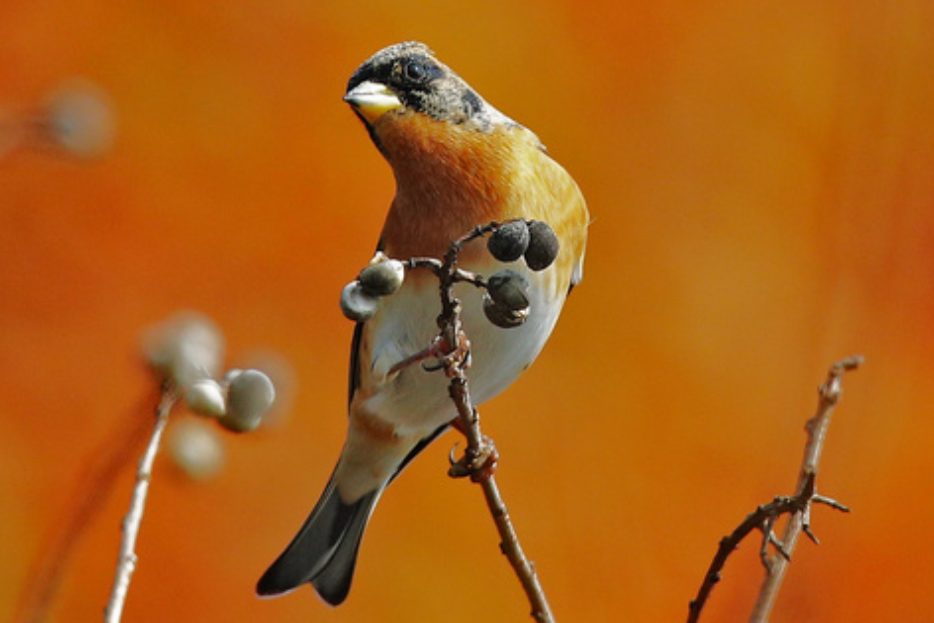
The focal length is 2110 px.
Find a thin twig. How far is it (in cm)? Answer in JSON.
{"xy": [483, 477], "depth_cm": 50.4}
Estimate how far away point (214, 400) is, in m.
0.454
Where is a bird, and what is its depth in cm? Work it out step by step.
Position in the image: (424, 220)
Edge pixels: (337, 604), (483, 101)
Size in the image = √((483 - 337)² + (604 - 101)²) = 524 px
Real size ≈ 15.3 cm
Distance = focal length × real size / size in the image = 2110 × 15.3 / 524 = 61.6 cm
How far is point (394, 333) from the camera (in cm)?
62.8
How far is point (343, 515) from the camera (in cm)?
71.9
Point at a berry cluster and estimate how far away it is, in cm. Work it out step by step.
Position in the image: (493, 285)
Edge pixels: (339, 299), (557, 256)
Size in the image = √((557 - 339)² + (299 - 256)²) = 222 px
Real size ≈ 4.7 cm
Distance = focal length × real size / size in the image = 2110 × 4.7 / 222 = 44.7 cm
